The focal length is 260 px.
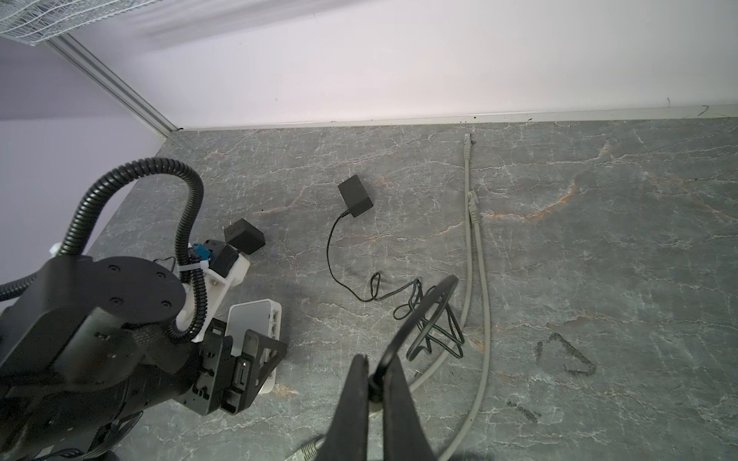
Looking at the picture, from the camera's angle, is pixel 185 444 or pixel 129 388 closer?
pixel 129 388

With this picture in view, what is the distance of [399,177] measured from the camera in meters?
0.406

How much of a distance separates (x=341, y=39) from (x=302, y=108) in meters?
0.172

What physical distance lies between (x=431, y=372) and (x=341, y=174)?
11.97 inches

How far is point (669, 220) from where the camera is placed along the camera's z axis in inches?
10.97

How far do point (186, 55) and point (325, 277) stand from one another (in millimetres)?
494

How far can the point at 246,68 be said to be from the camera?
48.8 cm

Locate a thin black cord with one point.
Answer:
(419, 315)

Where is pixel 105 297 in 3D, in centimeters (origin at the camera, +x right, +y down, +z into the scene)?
(-16.5, 4.4, 16.0)

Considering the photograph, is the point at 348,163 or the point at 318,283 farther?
the point at 348,163

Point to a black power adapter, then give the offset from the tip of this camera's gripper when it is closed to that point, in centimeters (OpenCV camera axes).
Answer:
(355, 196), offset (-2.5, -8.6, 28.8)

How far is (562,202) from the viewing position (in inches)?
12.53

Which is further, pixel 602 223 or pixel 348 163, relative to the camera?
pixel 348 163

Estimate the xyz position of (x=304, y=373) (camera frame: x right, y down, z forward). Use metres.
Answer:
(-0.084, 0.174, 0.317)

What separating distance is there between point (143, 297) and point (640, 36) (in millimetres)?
541

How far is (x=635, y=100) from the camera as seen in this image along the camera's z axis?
350 mm

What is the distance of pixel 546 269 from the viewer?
291 millimetres

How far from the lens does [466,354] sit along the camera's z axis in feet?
0.908

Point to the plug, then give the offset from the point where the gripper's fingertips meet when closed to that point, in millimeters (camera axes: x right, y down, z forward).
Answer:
[375, 384], offset (2, -5, -17)

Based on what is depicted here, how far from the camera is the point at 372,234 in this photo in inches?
14.77
